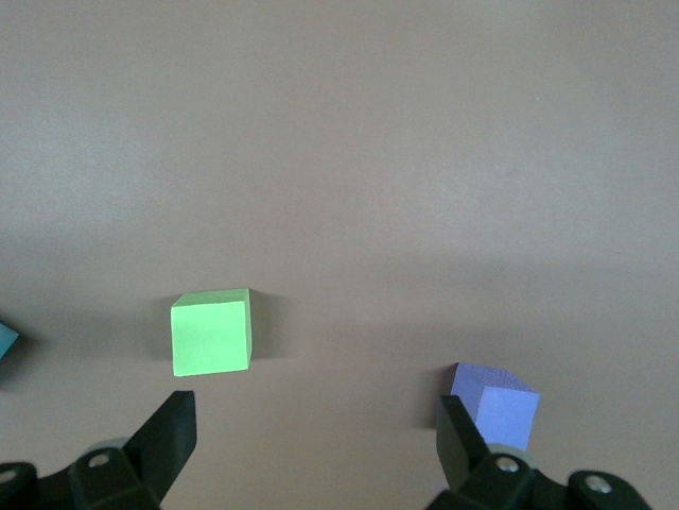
(1) Which way, and how far, should the hand shift sideways to be centered on the purple block near (500, 408), in inches? No need to be exact.
Solution: 6 inches right
(2) How far is the blue block near (5, 345) from my fingertips, in inches? No need to be exact.
Solution: about 13 inches
(3) Would the hand remain short of the purple block near (500, 408) following a 20 inches forward move along its axis?
Solution: no
